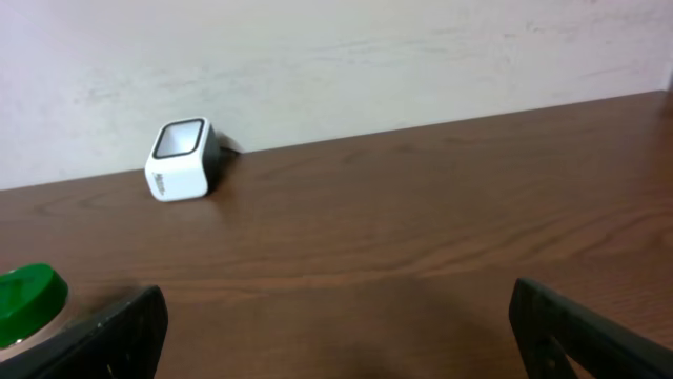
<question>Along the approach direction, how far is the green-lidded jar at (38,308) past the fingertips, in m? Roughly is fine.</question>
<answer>0.11 m or so.</answer>
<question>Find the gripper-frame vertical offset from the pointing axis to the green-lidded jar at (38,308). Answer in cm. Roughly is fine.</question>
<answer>Move the gripper 11 cm down.</answer>
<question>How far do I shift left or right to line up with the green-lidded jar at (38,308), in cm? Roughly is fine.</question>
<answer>Should be 21 cm left.</answer>
